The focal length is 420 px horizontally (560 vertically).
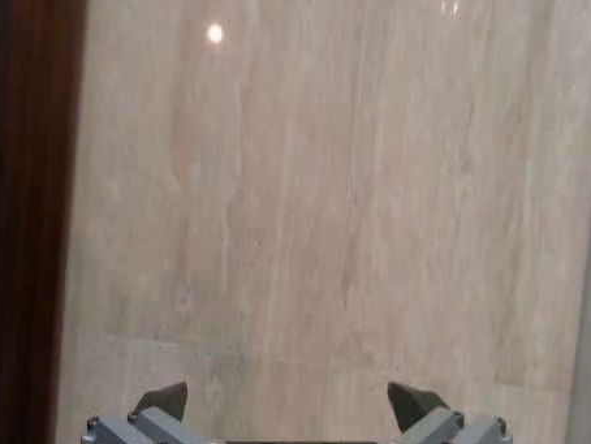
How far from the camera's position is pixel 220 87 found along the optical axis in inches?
14.50

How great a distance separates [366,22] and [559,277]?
26.6 centimetres

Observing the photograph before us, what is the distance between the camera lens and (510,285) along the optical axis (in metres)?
0.42

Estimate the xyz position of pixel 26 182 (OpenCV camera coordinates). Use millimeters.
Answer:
(-214, -24, 321)

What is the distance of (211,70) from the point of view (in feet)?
1.20

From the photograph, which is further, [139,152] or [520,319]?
[520,319]

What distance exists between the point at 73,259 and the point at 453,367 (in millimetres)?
355

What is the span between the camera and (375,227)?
0.39 metres

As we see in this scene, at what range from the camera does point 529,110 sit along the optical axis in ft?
1.39

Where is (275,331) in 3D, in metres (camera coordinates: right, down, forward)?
(-0.019, 0.074, 0.376)

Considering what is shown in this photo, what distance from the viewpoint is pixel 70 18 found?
32.6 cm

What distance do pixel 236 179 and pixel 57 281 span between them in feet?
0.53

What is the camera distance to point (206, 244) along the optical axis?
1.198ft

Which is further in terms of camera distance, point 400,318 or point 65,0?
point 400,318

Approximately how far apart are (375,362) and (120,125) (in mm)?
277

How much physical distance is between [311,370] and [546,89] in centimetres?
30.3

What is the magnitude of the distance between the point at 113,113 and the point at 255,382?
0.700 feet

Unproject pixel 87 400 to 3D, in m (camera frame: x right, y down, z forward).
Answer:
(-0.179, 0.115, 0.345)

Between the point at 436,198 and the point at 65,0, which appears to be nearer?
the point at 65,0

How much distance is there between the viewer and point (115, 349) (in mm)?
350

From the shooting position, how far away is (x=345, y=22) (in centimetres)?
38.9
